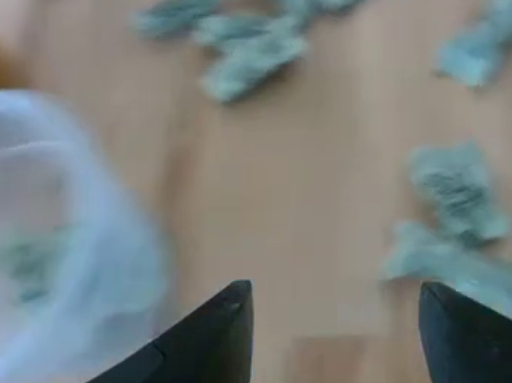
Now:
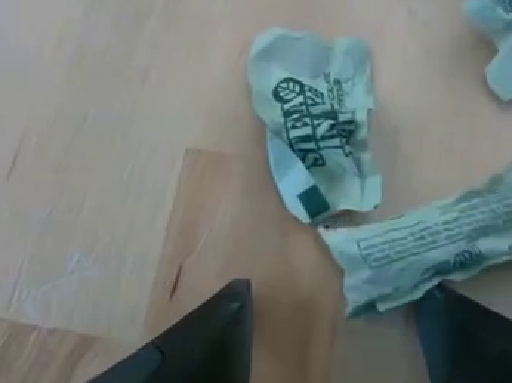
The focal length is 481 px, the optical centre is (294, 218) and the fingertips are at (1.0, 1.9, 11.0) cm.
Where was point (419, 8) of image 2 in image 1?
[494, 112]
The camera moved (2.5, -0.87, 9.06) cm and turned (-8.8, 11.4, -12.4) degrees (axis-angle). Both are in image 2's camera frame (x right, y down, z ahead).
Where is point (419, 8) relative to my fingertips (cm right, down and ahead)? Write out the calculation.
Match in image 1: (494, 112)
Lens distortion: small
Corrected for the turn = (494, 112) rotated by (8.8, -11.4, 12.4) degrees = (420, 76)
Disparity in y = 76 - 8 = 68 px
Pixels from centre = 76 - 218 = -142 px
Depth = (focal length × move down - pixels from centre × move ahead) / disparity = (481 × (-0.87) - (-142) × 9.06) / 68 = (-418.47 - (-1286.52)) / 68 = 868.05 / 68 = 12.8 cm
Right of the camera = (x - centre x) × depth / focal length = (419 - 294) × 12.8 / 481 = 3.3 cm
Down from the camera = (y - centre y) × depth / focal length = (8 - 218) × 12.8 / 481 = -5.6 cm
Offset = (right, down, depth) - fingertips = (3.3, -5.6, 12.8) - (1.0, 1.9, 11.0) = (2.3, -7.5, 1.8) cm
Would the fingertips close on that exact spot? no
